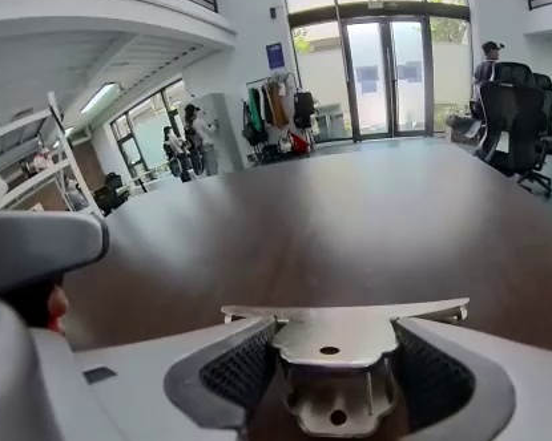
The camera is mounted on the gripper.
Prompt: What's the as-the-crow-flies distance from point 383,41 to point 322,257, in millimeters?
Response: About 4357 millimeters

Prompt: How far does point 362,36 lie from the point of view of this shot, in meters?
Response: About 2.597 meters

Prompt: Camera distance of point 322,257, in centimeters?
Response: About 22.0 centimeters

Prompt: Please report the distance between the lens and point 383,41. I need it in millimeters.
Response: About 2512 millimeters

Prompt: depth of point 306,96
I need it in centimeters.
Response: About 301.6 centimeters

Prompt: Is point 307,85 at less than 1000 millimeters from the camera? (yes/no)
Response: No

